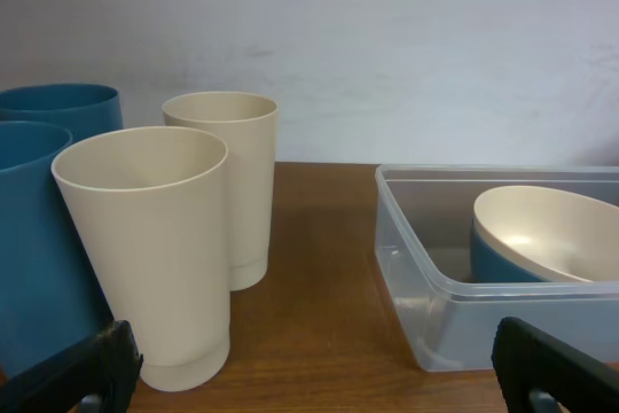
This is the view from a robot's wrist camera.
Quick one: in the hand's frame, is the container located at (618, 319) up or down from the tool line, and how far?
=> You'd move 11.3 centimetres down.
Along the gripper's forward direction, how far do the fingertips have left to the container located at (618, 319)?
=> I'd say 12.8 centimetres.
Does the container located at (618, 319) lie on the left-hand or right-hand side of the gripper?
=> I'd say right.
